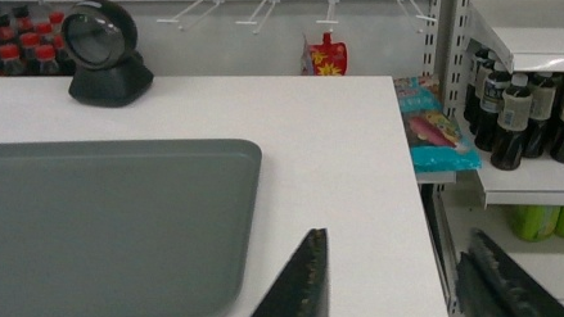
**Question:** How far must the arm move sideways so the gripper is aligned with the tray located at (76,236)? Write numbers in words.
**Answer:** Left ten inches.

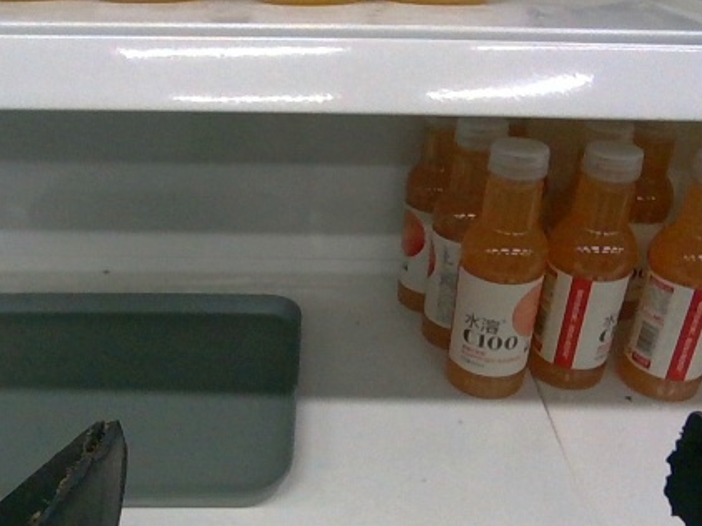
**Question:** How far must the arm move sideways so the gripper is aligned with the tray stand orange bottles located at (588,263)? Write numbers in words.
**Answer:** Right seven inches.

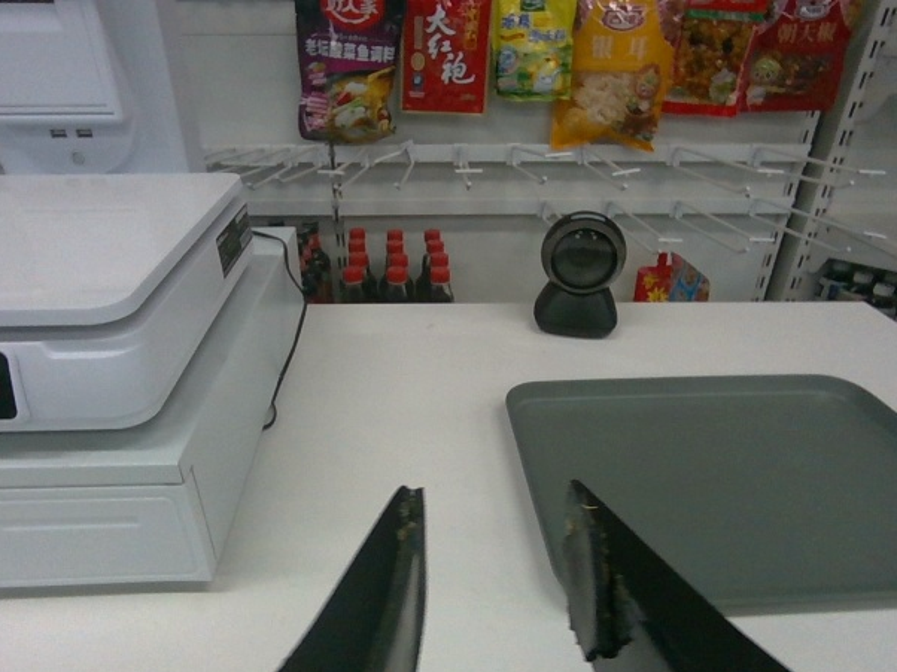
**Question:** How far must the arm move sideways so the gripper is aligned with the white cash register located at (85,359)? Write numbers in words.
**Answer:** Left seven inches.

